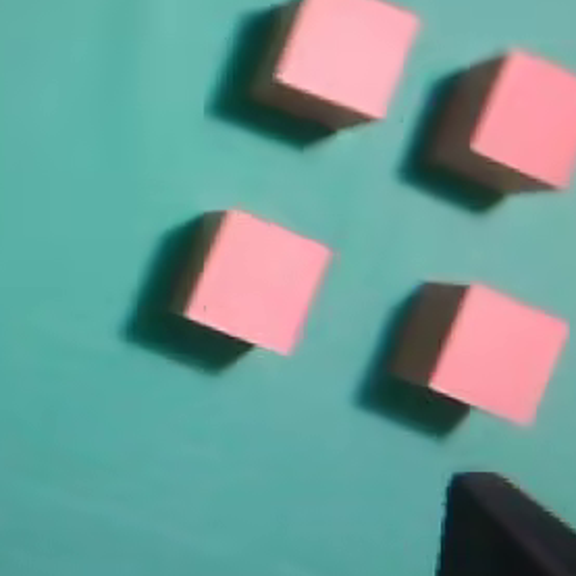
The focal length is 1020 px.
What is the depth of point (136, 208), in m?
0.288
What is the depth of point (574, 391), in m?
0.305
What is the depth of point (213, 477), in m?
0.289
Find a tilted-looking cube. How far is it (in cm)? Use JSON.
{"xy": [477, 346], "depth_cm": 27.1}
